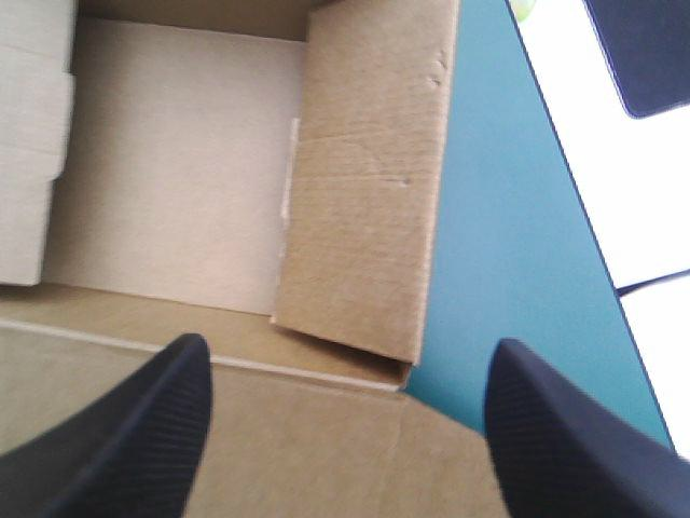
Along the viewing direction, how far away is the surface at (261, 248)?
Options: 34.7 cm | 20.5 cm
34.7 cm
Report the depth value at the surface at (510, 209).
Options: 12.6 cm | 20.7 cm | 7.7 cm | 33.9 cm
33.9 cm
distance camera the surface at (584, 117)
Options: 36.7 cm | 65.4 cm | 116.6 cm
36.7 cm
Could you estimate how far the surface at (224, 133) is from the camera?
Options: 35.7 cm | 51.3 cm
35.7 cm
How far is the tray floor at (174, 162) from where the picture was taken?
Options: 3.4 cm | 35.7 cm | 7.4 cm | 16.2 cm
35.7 cm
